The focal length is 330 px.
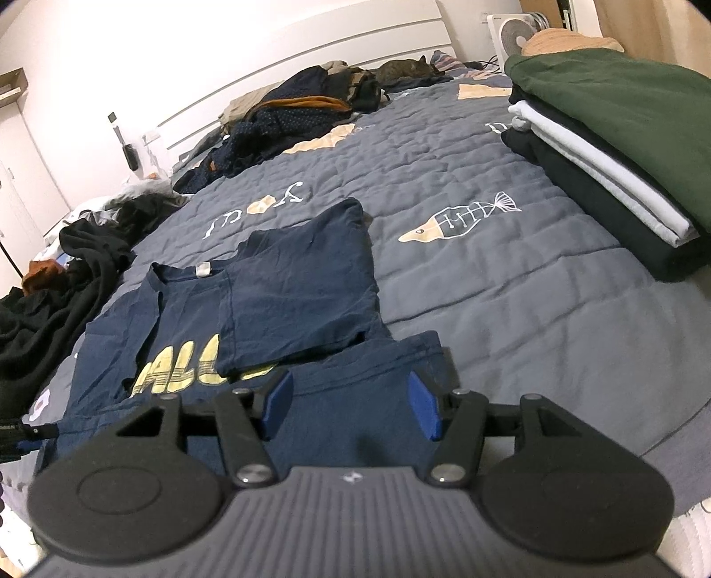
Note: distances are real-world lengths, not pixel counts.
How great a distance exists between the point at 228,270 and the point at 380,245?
0.618 ft

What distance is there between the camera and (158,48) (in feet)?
4.151

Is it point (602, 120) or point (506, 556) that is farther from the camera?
point (602, 120)

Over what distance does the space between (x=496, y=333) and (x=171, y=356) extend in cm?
31.1

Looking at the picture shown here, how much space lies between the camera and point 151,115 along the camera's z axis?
152.4cm

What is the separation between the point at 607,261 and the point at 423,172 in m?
0.302

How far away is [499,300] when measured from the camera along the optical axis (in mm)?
234

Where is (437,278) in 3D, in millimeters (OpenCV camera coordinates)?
(75, -16, 281)

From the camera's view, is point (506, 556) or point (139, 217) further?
point (139, 217)

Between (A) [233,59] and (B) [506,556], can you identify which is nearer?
(B) [506,556]

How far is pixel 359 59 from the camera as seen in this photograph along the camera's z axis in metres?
1.398

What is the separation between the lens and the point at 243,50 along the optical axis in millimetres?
1337

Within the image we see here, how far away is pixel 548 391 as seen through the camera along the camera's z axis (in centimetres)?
17.1

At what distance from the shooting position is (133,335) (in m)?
0.379

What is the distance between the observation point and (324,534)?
0.136ft

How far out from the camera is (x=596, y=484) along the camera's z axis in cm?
4.3

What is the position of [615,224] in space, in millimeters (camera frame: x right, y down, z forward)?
(245, -68, 229)

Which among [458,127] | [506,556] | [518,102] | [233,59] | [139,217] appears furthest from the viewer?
[233,59]

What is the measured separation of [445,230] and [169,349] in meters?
0.322

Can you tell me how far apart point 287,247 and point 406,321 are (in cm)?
18.8

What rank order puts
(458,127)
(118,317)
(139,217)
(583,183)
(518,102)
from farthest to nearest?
(139,217) → (458,127) → (118,317) → (518,102) → (583,183)

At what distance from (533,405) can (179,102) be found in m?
2.106

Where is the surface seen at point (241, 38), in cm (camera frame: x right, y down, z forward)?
(-58.9, -139.4, 129.6)
